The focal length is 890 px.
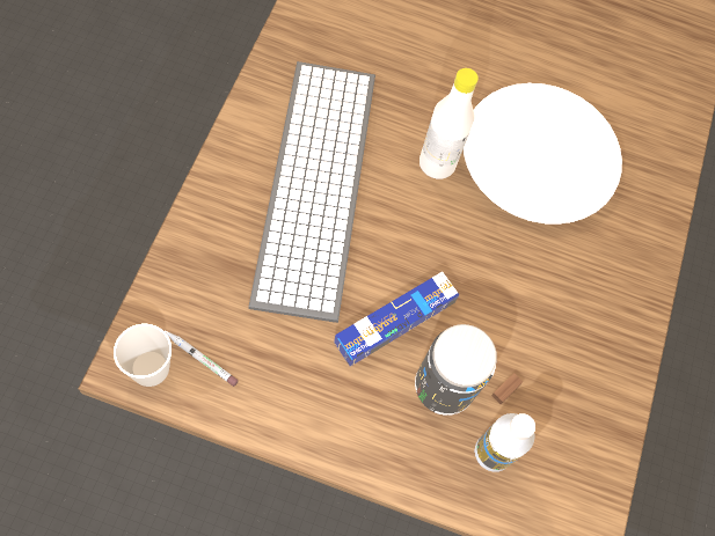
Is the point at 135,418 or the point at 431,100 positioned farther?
the point at 135,418

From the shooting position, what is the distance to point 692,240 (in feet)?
6.945

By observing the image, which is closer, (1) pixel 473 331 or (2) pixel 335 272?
(1) pixel 473 331

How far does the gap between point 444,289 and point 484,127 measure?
308 mm

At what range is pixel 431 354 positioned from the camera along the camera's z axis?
1.140 metres

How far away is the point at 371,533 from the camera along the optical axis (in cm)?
178.2

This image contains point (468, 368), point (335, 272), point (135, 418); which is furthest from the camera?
point (135, 418)

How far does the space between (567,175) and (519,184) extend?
8.3 centimetres

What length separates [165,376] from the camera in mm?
1218

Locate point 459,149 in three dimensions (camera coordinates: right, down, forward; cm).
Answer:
(15.3, -17.8, 132.6)

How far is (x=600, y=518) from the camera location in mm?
1209

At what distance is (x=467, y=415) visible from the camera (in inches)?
49.18

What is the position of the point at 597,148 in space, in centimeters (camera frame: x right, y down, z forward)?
(39.1, -19.5, 143.4)

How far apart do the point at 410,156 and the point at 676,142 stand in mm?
452

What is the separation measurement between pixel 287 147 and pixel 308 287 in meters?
0.236

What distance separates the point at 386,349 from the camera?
1277 mm

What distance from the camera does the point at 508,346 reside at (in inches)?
50.99
